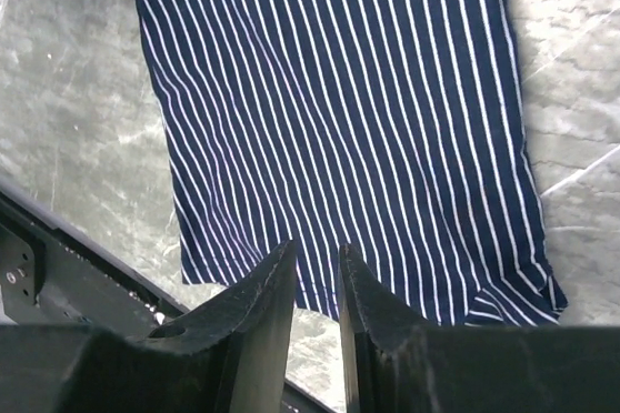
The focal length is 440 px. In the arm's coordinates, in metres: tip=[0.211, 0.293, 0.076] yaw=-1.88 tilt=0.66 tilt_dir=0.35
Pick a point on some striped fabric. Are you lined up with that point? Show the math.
Striped fabric: pixel (336, 76)
Spot straight below the gripper: (378, 195)
Offset right in the image: about -0.020 m
Offset up in the image: about 0.053 m
Image right, in the arm's axes = (cos(yaw), sin(yaw)) = (cos(-1.88), sin(-1.88)) = (-0.304, -0.953)
Image up, in the arm's axes = (-sin(yaw), cos(yaw)) = (0.953, -0.304)
Move = offset right * image right + offset up * image up = -0.020 * (-0.304, -0.953) + 0.053 * (0.953, -0.304) = (0.057, 0.003) m
Goal = tip + move = (0.211, 0.293) + (0.057, 0.003) = (0.268, 0.296) m
Distance to move = sqrt(0.057^2 + 0.003^2) = 0.057 m
Lined up (within 0.02 m)? 0.057 >= 0.02, so no
